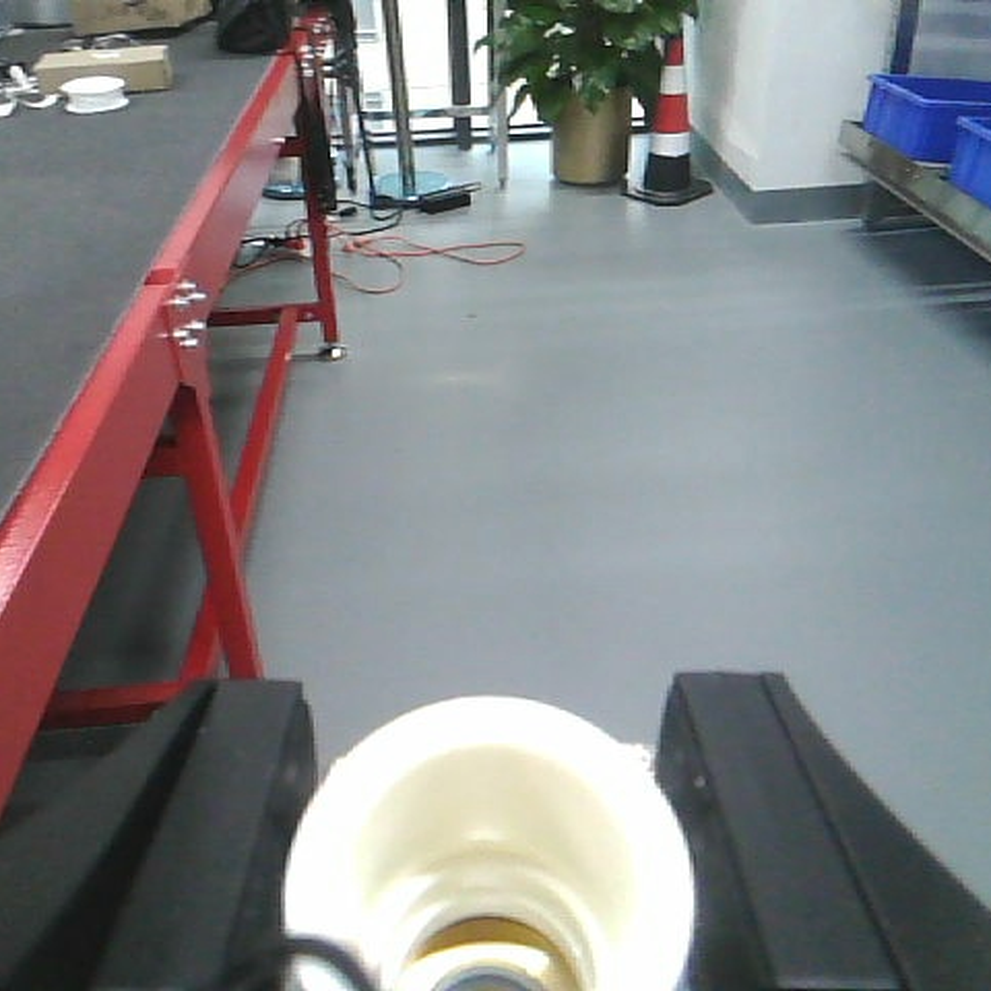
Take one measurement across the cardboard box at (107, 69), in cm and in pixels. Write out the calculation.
Physical span ~ 23.6 cm
Opposite edges: (36, 71), (170, 68)
Span in the image = sqrt((170 - 36)**2 + (71 - 68)**2) = 134 px
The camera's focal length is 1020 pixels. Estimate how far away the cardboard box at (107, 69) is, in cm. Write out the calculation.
Distance = focal length * physical span / span in the image = 1020 * 23.6 / 134 = 179.6 cm
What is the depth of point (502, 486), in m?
2.07
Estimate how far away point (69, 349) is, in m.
0.99
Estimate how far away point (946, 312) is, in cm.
262.9
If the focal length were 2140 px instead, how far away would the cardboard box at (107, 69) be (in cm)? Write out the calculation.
Distance = focal length * physical span / span in the image = 2140 * 23.6 / 134 = 376.9 cm
